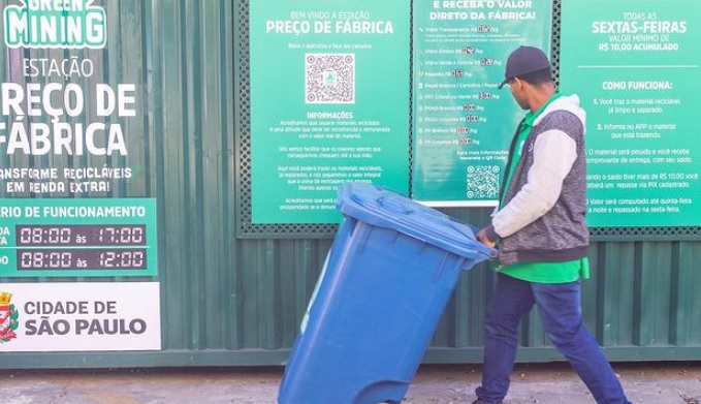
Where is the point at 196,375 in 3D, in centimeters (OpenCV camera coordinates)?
(-95, 107, 474)

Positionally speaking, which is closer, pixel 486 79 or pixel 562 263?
pixel 562 263

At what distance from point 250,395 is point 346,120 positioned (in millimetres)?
1674

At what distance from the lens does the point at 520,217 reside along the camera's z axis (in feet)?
11.8

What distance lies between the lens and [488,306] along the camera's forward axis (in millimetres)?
4234

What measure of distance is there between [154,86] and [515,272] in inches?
89.3

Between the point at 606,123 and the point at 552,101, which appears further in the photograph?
the point at 606,123

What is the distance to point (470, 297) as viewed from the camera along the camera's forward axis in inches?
183

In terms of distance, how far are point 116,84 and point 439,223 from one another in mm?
2102

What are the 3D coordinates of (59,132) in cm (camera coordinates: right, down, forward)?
(-167, -40, 441)

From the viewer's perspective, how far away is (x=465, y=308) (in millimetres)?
4641

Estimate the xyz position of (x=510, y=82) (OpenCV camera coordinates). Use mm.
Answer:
(774, -579, 3727)

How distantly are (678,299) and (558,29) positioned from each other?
178 centimetres

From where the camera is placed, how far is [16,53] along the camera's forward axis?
4.36 meters

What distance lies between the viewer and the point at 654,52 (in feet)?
14.6

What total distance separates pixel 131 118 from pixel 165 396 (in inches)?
63.1

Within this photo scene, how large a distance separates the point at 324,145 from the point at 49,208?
5.32 ft

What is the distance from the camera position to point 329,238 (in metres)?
4.52

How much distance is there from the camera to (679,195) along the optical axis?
4.55 meters

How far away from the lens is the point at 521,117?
4.49 m

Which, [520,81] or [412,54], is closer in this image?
[520,81]
